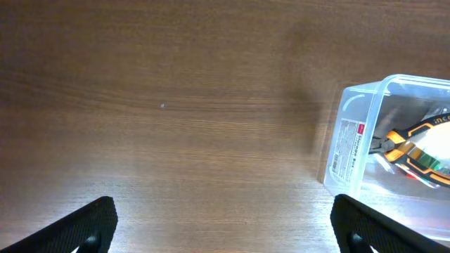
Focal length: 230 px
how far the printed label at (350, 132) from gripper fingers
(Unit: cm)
25.9 centimeters, roughly.
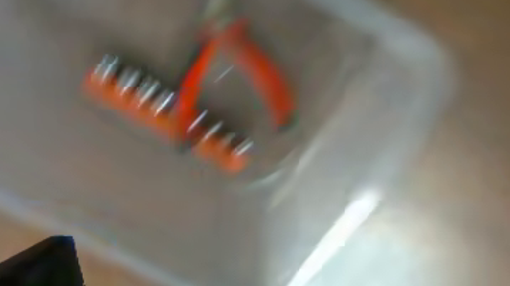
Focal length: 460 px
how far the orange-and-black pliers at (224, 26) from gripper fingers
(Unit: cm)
23.9 centimeters, roughly.
